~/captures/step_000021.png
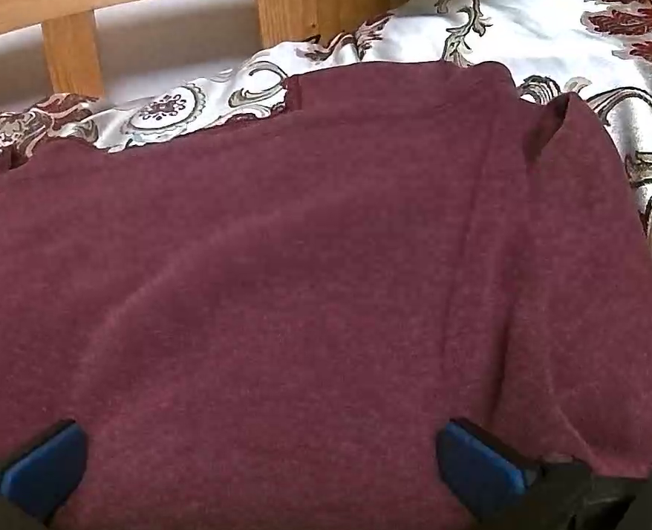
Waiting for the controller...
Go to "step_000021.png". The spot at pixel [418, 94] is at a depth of 26.7 centimeters.
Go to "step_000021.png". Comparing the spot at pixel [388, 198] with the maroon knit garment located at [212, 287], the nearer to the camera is the maroon knit garment located at [212, 287].
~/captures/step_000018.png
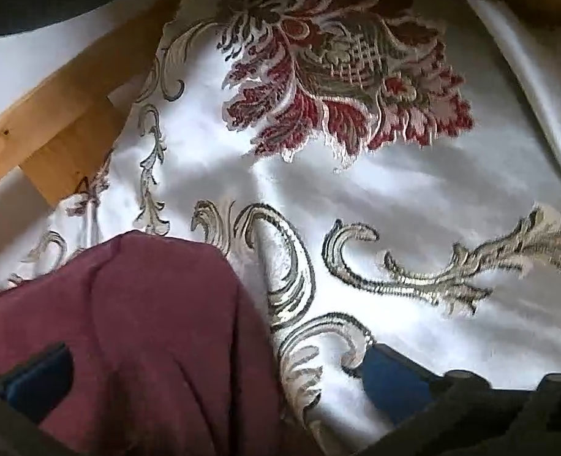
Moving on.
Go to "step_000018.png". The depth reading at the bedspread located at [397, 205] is 20.4 centimeters.
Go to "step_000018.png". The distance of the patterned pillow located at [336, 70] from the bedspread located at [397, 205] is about 9.0 centimeters.
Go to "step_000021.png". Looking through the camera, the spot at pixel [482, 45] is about 31.7 centimeters away.
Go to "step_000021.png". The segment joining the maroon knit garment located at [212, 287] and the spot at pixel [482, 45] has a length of 24.4 centimeters.
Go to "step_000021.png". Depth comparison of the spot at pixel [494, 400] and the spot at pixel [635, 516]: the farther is the spot at pixel [494, 400].
